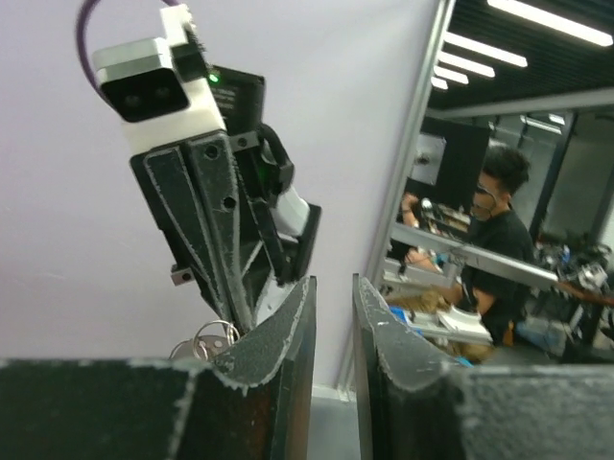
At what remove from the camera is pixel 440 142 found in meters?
0.997

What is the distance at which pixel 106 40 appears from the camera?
0.793 meters

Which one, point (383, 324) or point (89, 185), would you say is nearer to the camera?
point (383, 324)

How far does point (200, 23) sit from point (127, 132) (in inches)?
25.38

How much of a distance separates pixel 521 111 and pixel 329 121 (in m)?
5.198

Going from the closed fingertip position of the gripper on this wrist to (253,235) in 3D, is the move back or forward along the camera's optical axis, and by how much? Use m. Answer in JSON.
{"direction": "forward", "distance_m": 0.137}

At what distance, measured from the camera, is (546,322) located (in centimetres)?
367.2

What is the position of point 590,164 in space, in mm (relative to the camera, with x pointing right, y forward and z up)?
(3129, 4314, 727)

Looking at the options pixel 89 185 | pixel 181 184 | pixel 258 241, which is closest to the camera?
pixel 181 184

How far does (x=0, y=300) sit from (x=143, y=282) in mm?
283

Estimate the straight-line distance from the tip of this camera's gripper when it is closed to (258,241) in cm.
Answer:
14.6

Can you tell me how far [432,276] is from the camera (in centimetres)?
102.7

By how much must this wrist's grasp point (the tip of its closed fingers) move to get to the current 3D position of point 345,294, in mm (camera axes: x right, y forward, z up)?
(80, 795, -129)

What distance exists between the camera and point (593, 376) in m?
0.031

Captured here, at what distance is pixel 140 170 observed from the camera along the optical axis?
26.1 centimetres

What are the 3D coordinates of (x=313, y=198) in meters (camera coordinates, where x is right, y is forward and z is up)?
(0.015, 0.892, 0.067)

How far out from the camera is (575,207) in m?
4.339

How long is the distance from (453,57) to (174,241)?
494.4 centimetres

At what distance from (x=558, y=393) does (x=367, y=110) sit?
878mm

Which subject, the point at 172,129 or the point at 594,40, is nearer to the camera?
the point at 172,129

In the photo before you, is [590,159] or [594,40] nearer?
[594,40]

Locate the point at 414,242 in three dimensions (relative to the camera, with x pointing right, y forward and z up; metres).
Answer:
(0.277, 1.041, -0.033)

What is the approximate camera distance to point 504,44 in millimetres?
4008

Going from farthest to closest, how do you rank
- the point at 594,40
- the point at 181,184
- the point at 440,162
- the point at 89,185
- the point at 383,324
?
the point at 594,40
the point at 440,162
the point at 89,185
the point at 181,184
the point at 383,324

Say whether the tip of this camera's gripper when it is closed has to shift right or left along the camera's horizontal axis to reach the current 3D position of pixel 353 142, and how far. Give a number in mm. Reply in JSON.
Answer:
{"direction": "right", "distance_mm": 90}

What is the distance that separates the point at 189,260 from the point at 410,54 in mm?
738

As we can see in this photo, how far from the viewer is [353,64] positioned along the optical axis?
83.9 centimetres
